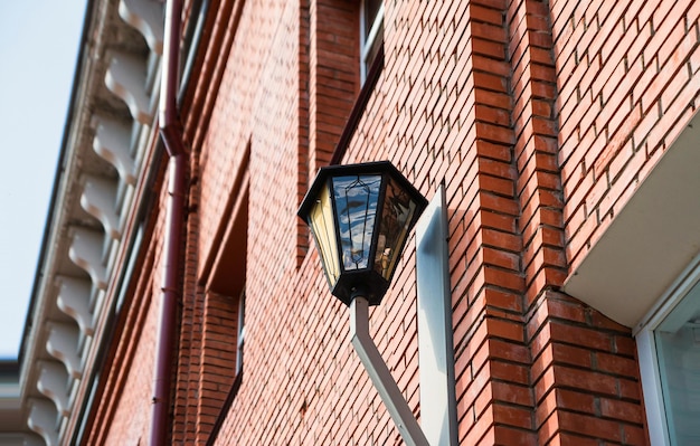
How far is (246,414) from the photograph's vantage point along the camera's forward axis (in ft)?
25.3

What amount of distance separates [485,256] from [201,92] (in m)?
7.57

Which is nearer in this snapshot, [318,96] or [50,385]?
[318,96]

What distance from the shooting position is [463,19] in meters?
5.07

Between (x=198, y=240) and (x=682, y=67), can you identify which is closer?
(x=682, y=67)

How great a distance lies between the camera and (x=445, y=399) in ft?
14.6

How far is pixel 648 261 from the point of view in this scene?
13.4 feet

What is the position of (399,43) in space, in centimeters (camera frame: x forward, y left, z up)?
(585, -22, 78)

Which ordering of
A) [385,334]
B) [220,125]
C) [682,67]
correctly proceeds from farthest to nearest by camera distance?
1. [220,125]
2. [385,334]
3. [682,67]

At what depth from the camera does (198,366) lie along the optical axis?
1016cm

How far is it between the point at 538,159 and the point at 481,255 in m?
0.37

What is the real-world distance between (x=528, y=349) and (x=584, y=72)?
934mm

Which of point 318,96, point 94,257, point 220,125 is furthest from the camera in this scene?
point 94,257

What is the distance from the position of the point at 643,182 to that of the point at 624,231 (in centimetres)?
19

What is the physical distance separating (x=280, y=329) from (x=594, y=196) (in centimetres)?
336

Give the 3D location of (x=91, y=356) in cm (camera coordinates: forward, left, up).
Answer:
(1722, 331, -170)

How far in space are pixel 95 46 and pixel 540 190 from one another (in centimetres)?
1112

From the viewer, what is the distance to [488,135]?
4.67m

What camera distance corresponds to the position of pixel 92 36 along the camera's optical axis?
590 inches

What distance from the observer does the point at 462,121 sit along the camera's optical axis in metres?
4.84

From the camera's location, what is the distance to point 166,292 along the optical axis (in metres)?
10.6

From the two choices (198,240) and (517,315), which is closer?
(517,315)

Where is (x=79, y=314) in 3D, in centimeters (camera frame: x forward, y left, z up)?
(1800, 361, -122)
